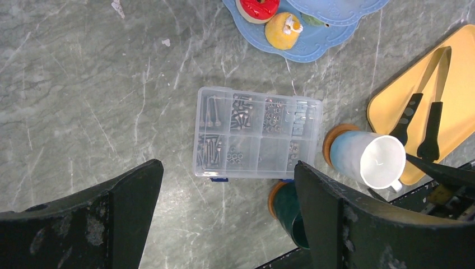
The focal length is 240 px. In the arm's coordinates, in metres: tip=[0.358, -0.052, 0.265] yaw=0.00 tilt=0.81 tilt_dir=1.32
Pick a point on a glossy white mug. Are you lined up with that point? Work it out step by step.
Glossy white mug: pixel (367, 153)
Spot straight below the gripper: (196, 131)
Gap right in the picture ≈ 0.265 m
Gap up in the picture ≈ -0.036 m
Picture right, in the arm's axes = (cos(yaw), sin(yaw)) = (cos(0.00), sin(0.00)) = (1.000, 0.000)
Picture up, in the arm's axes = (-sin(yaw), cos(yaw)) = (0.000, 1.000)
Move = gap right * picture right + gap up * picture up = 0.265 * (1.000, 0.000) + (-0.036) * (0.000, 1.000) = (0.265, -0.036) m
Goal = tip + move = (0.358, -0.052) + (0.265, -0.036) = (0.623, -0.088) m
Length of the move = sqrt(0.265^2 + (-0.036)^2) = 0.267 m
Lined up (within 0.02 m)? 0.267 >= 0.02, so no
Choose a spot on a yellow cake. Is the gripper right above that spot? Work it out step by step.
Yellow cake: pixel (284, 27)
Spot straight below the gripper: (196, 131)
Gap right in the picture ≈ 0.130 m
Gap up in the picture ≈ 0.154 m
Picture right, in the arm's axes = (cos(yaw), sin(yaw)) = (cos(0.00), sin(0.00)) = (1.000, 0.000)
Picture up, in the arm's axes = (-sin(yaw), cos(yaw)) = (0.000, 1.000)
Move = gap right * picture right + gap up * picture up = 0.130 * (1.000, 0.000) + 0.154 * (0.000, 1.000) = (0.130, 0.154) m
Goal = tip + move = (0.358, -0.052) + (0.130, 0.154) = (0.488, 0.102) m
Length of the move = sqrt(0.130^2 + 0.154^2) = 0.202 m
Lined up (within 0.02 m)? 0.202 >= 0.02, so no
